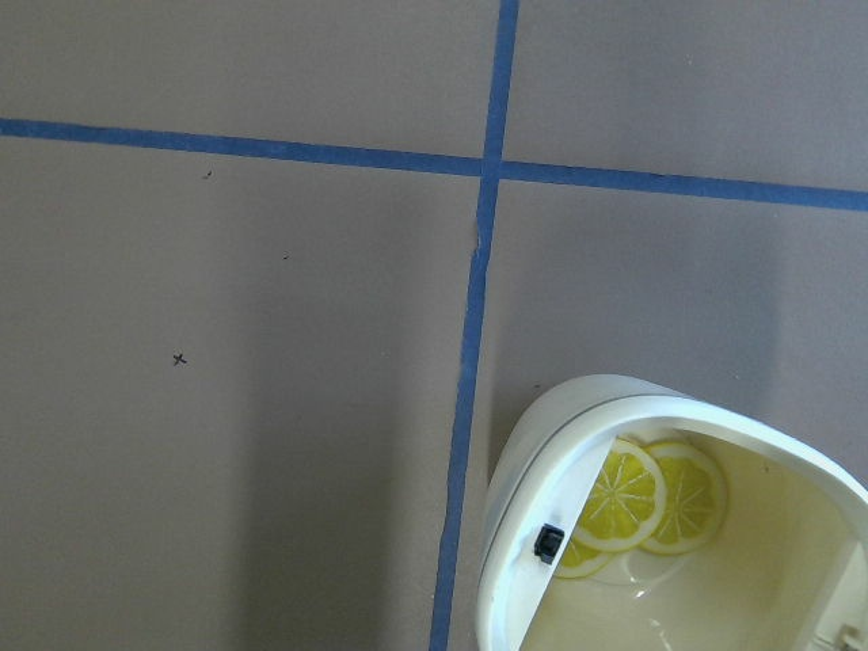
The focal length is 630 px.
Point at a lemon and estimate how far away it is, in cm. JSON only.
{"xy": [695, 509], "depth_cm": 33.9}
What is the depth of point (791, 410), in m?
0.342
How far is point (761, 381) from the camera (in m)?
0.343
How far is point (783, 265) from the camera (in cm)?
33.9
